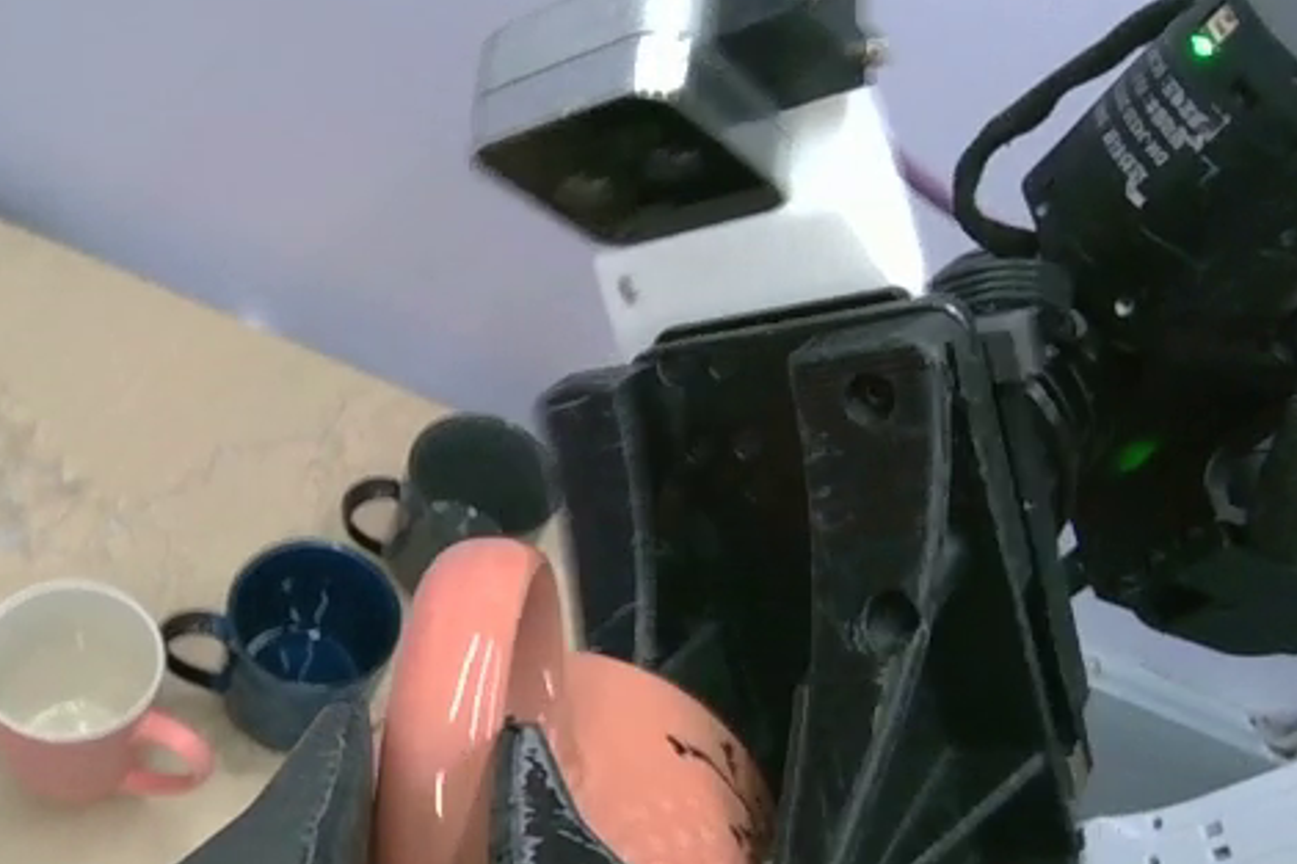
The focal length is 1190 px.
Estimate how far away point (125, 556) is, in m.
0.69
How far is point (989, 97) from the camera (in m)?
0.60
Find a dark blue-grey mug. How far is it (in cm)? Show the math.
Position in the image: (304, 627)
Edge pixels: (218, 694), (384, 575)
Span in the image = √((384 - 218)² + (694 - 575)²) = 204 px
Actual span ≈ 10.6 cm
Depth = focal length · actual span / span in the image = 1190 · 10.6 / 204 = 61.8 cm
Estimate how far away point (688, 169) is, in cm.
18.6
